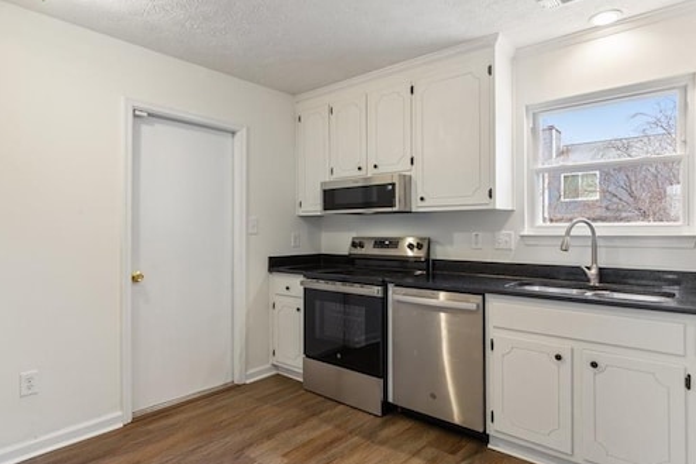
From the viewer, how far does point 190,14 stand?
92.9 inches

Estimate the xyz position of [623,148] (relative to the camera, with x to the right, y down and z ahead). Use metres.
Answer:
(1.64, -0.50, 2.58)

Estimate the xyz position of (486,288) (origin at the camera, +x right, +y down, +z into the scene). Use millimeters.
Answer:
(768, 312, 2389)

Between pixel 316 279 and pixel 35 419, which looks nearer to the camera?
pixel 35 419

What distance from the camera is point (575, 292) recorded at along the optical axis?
7.90 feet

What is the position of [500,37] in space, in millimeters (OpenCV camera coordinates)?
(929, -1182, 2624)

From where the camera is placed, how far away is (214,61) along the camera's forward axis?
3.02 meters

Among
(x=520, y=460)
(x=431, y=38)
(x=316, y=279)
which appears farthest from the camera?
(x=316, y=279)

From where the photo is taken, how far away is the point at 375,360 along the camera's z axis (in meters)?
2.81

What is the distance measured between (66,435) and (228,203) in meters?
1.79

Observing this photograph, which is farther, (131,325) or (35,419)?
(131,325)

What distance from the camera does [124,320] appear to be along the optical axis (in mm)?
2678

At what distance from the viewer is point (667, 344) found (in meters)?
1.85

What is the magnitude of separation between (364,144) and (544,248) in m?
1.49

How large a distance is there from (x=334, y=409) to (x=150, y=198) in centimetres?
189

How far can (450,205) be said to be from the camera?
288 cm

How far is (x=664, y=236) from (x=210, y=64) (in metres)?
3.05

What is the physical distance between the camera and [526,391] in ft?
7.34

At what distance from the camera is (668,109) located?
7.99 feet

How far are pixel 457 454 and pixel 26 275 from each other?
2.50m

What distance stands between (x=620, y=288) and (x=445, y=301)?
94 cm

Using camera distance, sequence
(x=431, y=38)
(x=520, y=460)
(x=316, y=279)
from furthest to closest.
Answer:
(x=316, y=279)
(x=431, y=38)
(x=520, y=460)

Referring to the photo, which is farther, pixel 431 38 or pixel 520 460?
pixel 431 38
